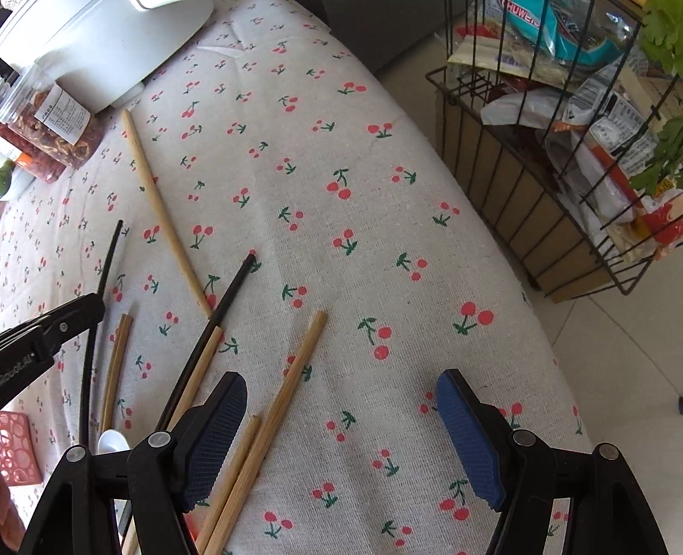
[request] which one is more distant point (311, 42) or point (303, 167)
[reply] Point (311, 42) is deeper.
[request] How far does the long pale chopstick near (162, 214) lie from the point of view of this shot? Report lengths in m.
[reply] The camera is 0.170 m from the long pale chopstick near (162, 214).
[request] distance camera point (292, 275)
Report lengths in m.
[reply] The camera is 0.147 m from point (292, 275).
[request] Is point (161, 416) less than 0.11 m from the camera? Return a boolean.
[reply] false
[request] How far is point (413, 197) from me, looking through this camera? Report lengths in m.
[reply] I'd estimate 0.145 m.
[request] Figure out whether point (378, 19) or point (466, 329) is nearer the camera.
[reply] Point (466, 329) is nearer the lens.
